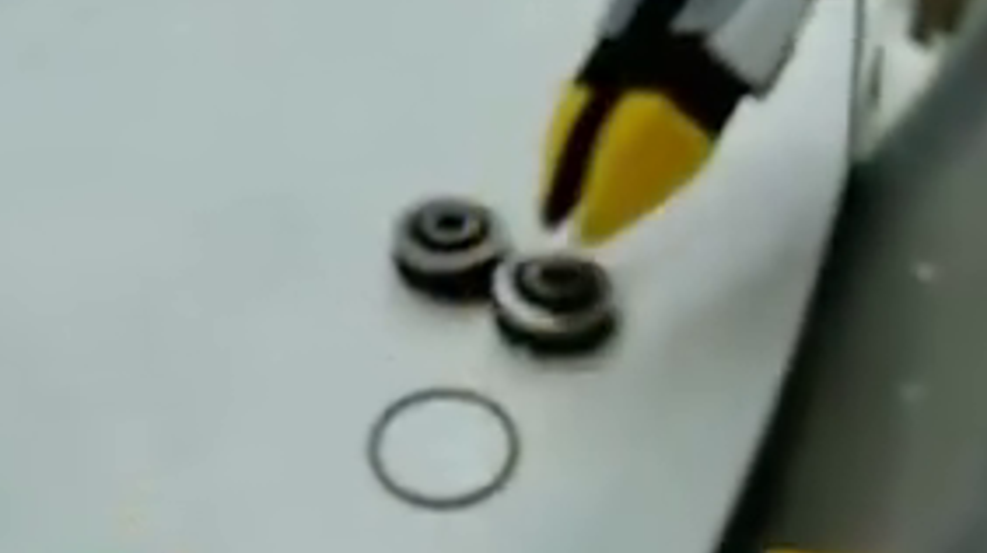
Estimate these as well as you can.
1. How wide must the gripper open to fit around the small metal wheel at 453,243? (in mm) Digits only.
39
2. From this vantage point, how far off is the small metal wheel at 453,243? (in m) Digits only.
0.266
